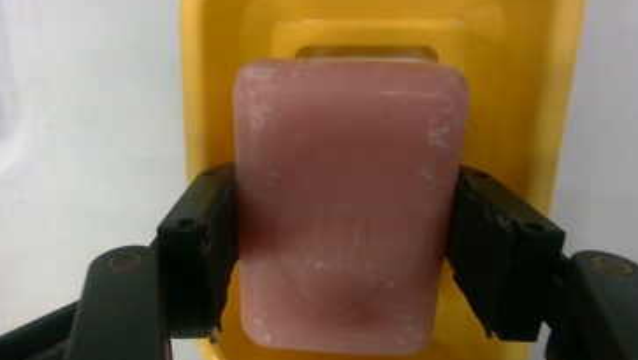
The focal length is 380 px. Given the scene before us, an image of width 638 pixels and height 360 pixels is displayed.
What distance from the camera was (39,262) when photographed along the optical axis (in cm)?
15.9

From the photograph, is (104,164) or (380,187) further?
(104,164)

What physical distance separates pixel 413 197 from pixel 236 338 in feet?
0.262

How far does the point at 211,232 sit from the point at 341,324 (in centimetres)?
3.9

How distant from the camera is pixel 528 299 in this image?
0.069 metres

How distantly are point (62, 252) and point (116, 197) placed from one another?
3.8 centimetres

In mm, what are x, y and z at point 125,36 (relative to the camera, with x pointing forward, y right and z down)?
(133, -69, -52)

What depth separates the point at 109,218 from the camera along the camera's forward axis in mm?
150

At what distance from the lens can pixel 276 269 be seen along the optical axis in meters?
0.085

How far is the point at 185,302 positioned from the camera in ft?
0.223

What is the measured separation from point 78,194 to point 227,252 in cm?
10.6

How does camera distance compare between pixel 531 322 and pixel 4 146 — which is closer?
pixel 531 322

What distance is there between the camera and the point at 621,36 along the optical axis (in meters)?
0.116

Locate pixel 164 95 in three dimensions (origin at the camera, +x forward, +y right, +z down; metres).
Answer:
(0.136, -0.056, -0.031)

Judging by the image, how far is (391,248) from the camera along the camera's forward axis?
0.082m

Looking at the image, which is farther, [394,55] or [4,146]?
[4,146]

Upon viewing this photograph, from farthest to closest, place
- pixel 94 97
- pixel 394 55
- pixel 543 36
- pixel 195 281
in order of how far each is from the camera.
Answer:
pixel 94 97 > pixel 394 55 > pixel 543 36 > pixel 195 281

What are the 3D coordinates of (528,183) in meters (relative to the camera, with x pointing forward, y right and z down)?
(0.097, 0.052, 0.001)

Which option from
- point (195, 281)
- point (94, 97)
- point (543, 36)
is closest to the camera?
point (195, 281)

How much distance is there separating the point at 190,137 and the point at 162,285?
51mm

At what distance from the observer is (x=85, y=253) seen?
0.511 ft

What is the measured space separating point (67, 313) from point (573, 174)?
0.464 ft

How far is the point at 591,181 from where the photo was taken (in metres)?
0.126
